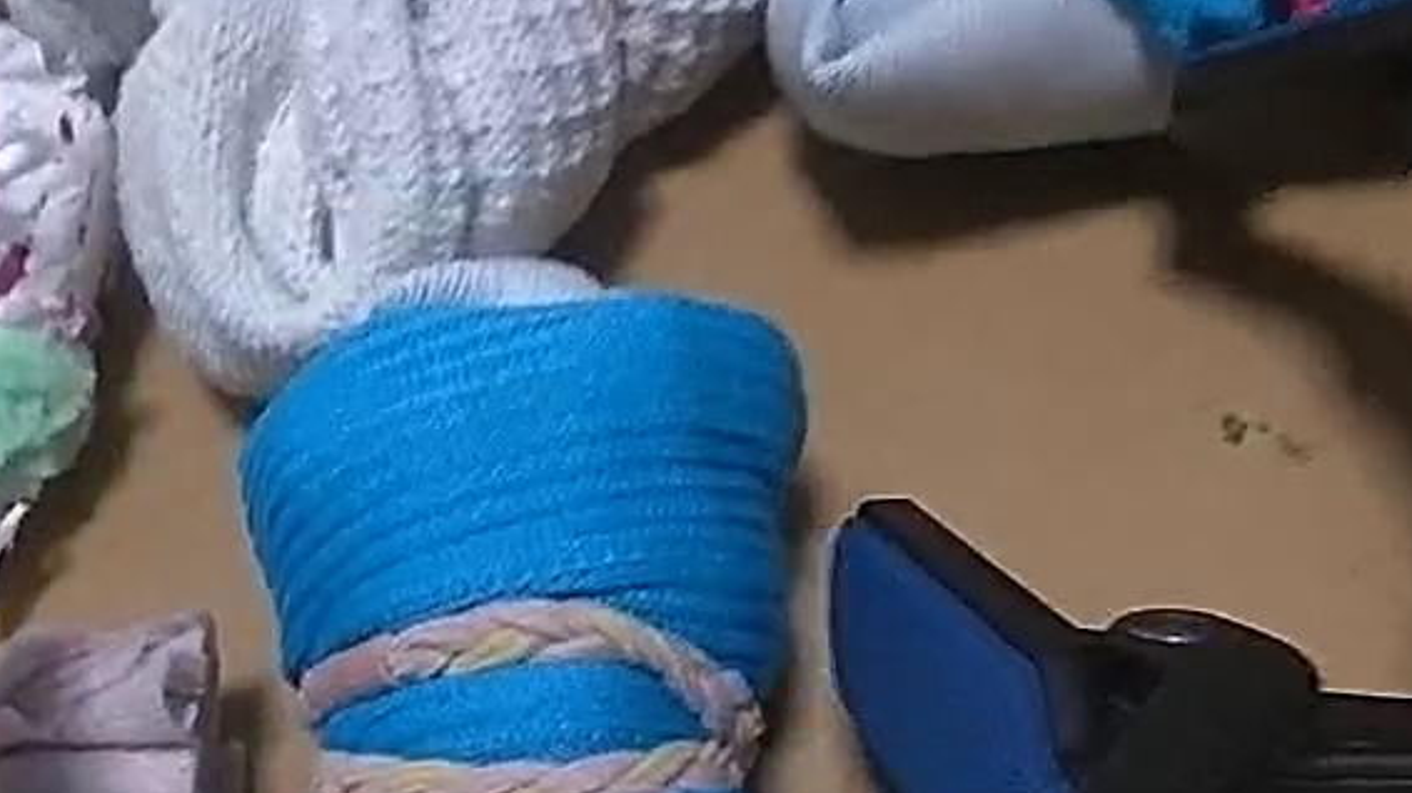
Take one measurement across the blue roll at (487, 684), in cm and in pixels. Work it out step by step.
True size ≈ 4.0 cm
Edge pixels: (285, 680), (779, 691)
Size in the image = √((779 − 285)² + (691 − 680)²) = 494 px
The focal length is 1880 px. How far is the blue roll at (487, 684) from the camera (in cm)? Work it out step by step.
Depth = focal length × true size / size in the image = 1880 × 4.0 / 494 = 15.2 cm
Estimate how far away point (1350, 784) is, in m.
0.083
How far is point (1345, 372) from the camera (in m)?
0.180
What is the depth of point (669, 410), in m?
0.152
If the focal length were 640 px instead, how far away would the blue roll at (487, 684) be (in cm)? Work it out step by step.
Depth = focal length × true size / size in the image = 640 × 4.0 / 494 = 5.2 cm
